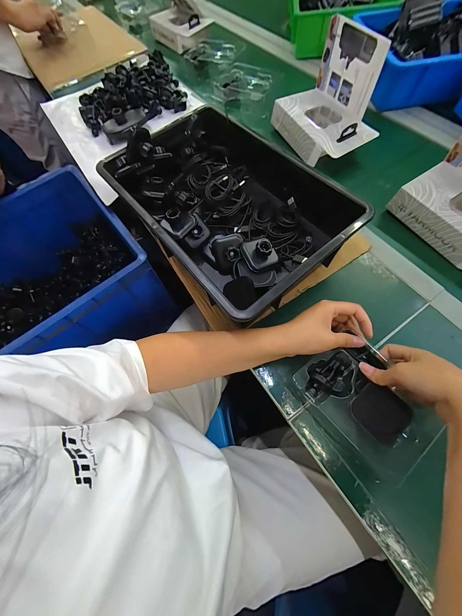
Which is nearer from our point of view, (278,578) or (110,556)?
(110,556)

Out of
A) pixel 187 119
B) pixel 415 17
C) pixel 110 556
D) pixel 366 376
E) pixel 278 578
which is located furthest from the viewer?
pixel 415 17

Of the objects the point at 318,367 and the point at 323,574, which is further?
the point at 323,574

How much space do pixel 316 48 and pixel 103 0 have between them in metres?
1.14

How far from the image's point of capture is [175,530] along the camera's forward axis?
0.23 metres

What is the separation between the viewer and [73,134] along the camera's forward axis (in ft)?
2.17

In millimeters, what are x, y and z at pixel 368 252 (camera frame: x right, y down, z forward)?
(251, -101, 420)

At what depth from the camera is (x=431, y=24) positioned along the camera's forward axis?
1.696ft

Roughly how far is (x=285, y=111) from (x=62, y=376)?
66.0 centimetres

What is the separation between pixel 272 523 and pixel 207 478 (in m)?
0.15

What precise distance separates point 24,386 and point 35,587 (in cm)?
13.3

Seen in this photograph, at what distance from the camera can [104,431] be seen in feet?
0.81

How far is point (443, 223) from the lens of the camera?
39.2 cm

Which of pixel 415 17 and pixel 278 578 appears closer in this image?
pixel 278 578

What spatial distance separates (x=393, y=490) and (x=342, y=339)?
0.617ft

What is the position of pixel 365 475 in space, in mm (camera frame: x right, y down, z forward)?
(171, 212, 291)

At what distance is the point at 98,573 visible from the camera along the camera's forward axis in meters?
0.17

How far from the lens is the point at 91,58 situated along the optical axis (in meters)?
0.91

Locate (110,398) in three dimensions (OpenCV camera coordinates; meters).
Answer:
(-0.130, 0.098, 0.249)

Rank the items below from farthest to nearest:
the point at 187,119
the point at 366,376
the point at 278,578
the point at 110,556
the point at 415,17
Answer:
the point at 415,17 > the point at 187,119 > the point at 278,578 > the point at 366,376 > the point at 110,556

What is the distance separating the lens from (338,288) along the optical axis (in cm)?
39.9

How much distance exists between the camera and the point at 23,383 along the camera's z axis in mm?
198

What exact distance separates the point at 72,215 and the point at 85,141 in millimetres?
209
